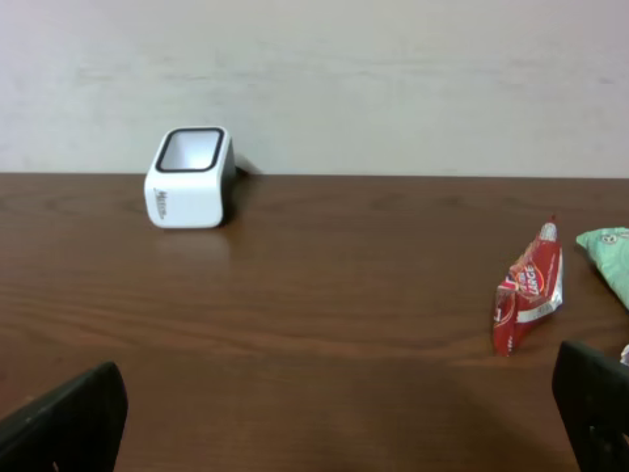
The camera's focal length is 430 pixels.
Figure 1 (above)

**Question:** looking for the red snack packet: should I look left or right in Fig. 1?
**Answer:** Right

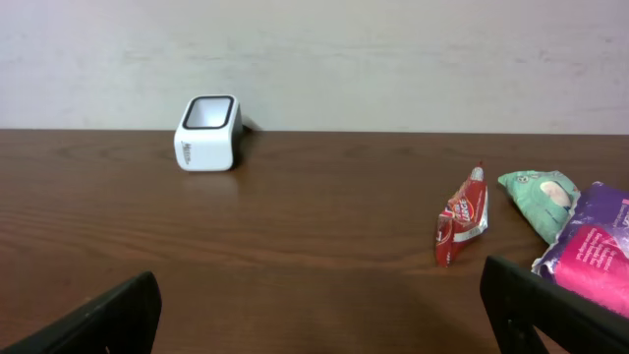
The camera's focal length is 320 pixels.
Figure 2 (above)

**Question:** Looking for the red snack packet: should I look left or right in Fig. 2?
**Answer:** Right

